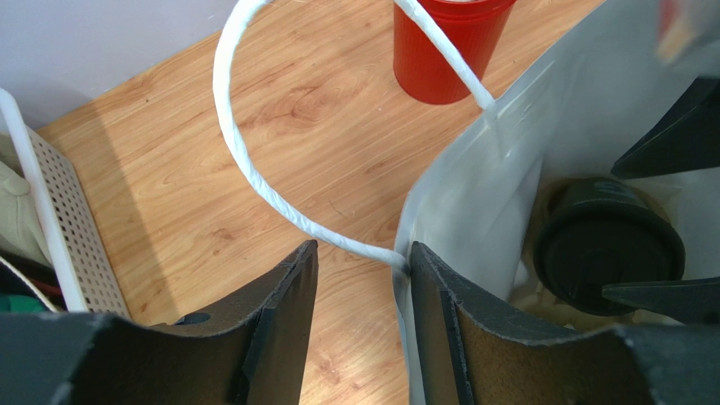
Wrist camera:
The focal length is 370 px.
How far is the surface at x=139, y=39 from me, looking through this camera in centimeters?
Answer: 41.3
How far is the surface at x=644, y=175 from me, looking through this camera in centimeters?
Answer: 19.5
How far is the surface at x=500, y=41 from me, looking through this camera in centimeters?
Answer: 42.7
